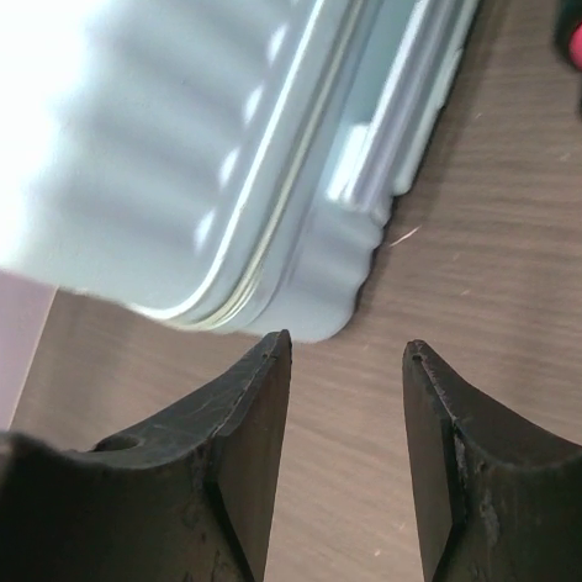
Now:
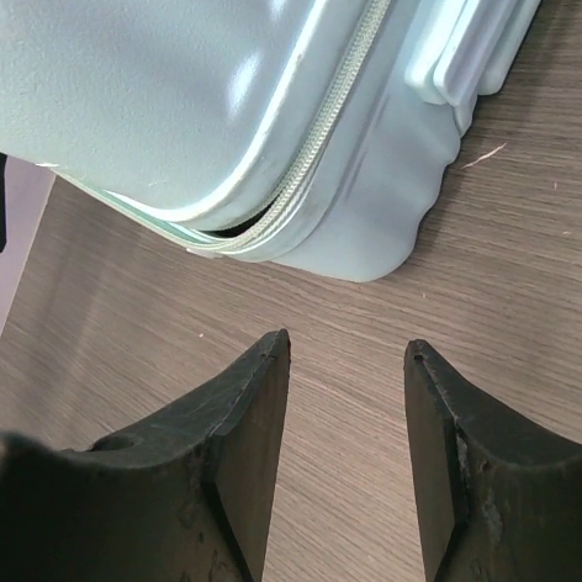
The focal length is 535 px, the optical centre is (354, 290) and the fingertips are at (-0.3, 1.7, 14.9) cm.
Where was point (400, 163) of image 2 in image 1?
[331, 253]
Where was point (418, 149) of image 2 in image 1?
[344, 242]
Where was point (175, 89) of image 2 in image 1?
[160, 240]
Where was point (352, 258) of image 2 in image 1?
[305, 323]
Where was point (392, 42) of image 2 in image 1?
[311, 178]
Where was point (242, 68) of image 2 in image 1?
[203, 219]
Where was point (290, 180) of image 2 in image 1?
[243, 279]
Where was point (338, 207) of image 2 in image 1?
[283, 290]
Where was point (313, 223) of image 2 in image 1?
[264, 303]
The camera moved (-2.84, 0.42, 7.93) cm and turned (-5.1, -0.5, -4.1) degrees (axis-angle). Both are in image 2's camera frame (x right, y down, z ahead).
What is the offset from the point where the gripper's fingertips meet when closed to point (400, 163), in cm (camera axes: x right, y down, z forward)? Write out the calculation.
Same point in image 1: (331, 253)
Lens distortion: small
Corrected for the turn = (331, 253) rotated by (5.1, 0.5, 4.1) degrees = (340, 203)
Shift in x = 340 - 400 = -60 px
Pixels from centre = 340 - 354 = -14 px
Depth = (focal length * move right - pixels from centre * move ahead) / shift = (535 * (-2.84) - (-14) * 7.93) / (-60) = (-1519.4 - (-111.02)) / (-60) = -1408.38 / (-60) = 23.5 cm
Right of the camera = (x - centre x) * depth / focal length = (400 - 354) * 23.5 / 535 = 2.0 cm
Down from the camera = (y - centre y) * depth / focal length = (163 - 290) * 23.5 / 535 = -5.6 cm
From the fingertips = (right, down, depth) - fingertips = (2.0, -5.6, 23.5) - (-0.3, 1.7, 14.9) = (2.3, -7.3, 8.6) cm
Is that point where the fingertips would close? no
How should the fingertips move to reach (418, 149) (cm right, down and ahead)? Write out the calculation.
Same point in image 1: (344, 242)
Lens distortion: small
Corrected for the turn = (344, 242) rotated by (5.1, 0.5, 4.1) degrees = (354, 193)
Shift in x = 354 - 418 = -64 px
Pixels from centre = 354 - 354 = 0 px
Depth = (focal length * move right - pixels from centre * move ahead) / shift = (535 * (-2.84) - 0 * 7.93) / (-64) = (-1519.4 - 0) / (-64) = -1519.4 / (-64) = 23.7 cm
Right of the camera = (x - centre x) * depth / focal length = (418 - 354) * 23.7 / 535 = 2.8 cm
Down from the camera = (y - centre y) * depth / focal length = (149 - 290) * 23.7 / 535 = -6.2 cm
From the fingertips = (right, down, depth) - fingertips = (2.8, -6.2, 23.7) - (-0.3, 1.7, 14.9) = (3.1, -7.9, 8.8) cm
Is that point where the fingertips would close? no
